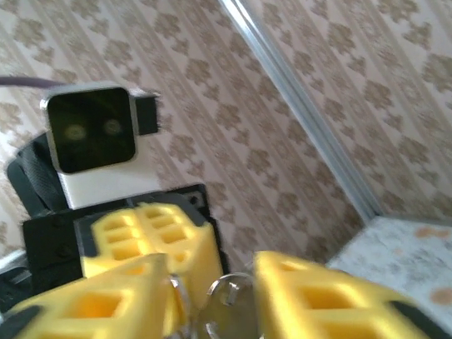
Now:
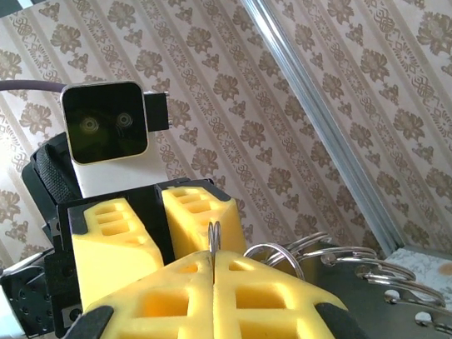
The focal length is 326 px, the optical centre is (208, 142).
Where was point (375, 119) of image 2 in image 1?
[346, 92]
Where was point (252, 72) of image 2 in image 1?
[223, 54]
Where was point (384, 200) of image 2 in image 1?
[362, 172]
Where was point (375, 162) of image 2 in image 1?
[350, 134]
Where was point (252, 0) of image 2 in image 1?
out of view
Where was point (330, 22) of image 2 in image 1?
out of view
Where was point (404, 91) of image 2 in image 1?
[370, 61]
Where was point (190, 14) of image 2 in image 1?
[155, 0]
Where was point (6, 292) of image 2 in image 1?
moved
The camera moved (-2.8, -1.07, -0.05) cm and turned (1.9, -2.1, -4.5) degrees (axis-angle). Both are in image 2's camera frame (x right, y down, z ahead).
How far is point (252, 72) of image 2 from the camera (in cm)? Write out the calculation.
Same point in image 1: (223, 54)
Lens distortion: small
Without the rotation = (223, 54) rotated by (-1.9, 2.1, 4.5) degrees = (241, 67)
Parallax in x = 241 - 252 = -11 px
Pixels from centre = 241 - 208 = 33 px
Depth = (focal length * move right - pixels from centre * move ahead) / parallax = (326 * (-2.8) - 33 * (-0.05)) / (-11) = (-912.8 - (-1.65)) / (-11) = -911.15 / (-11) = 82.8 cm
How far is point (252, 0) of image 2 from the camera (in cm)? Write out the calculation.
Same point in image 1: out of view, so can't triangulate
Depth ~ 82.8 cm
